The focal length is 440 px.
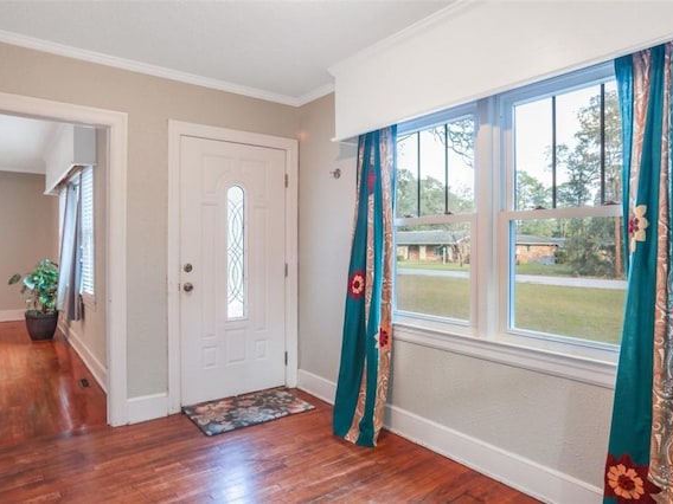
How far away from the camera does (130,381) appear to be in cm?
302

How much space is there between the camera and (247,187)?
139 inches

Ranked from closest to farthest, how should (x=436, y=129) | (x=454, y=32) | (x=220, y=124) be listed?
1. (x=454, y=32)
2. (x=436, y=129)
3. (x=220, y=124)

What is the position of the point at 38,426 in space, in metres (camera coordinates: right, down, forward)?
(-2.05, 1.20, 2.93)

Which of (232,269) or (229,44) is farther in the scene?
(232,269)

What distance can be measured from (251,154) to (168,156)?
2.21 ft

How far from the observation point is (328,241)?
11.5ft

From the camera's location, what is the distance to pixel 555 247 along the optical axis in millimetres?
2241

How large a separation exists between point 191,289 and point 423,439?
194 centimetres

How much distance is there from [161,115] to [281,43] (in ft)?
3.52

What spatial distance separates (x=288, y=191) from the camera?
12.3ft

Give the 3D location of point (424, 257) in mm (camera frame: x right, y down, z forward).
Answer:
(567, 34, 2848)

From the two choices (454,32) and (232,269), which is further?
(232,269)

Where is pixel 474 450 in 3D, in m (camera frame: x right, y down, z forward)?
(0.77, 1.11, 2.47)

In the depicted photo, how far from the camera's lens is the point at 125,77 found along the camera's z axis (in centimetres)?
296

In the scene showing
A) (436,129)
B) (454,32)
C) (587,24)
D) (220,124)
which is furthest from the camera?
(220,124)

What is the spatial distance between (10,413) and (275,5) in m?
3.35

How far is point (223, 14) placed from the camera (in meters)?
2.33

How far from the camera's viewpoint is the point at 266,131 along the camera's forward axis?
363 cm

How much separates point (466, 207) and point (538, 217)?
0.44 metres

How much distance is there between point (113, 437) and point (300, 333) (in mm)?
1612

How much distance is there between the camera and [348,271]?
3.08 metres
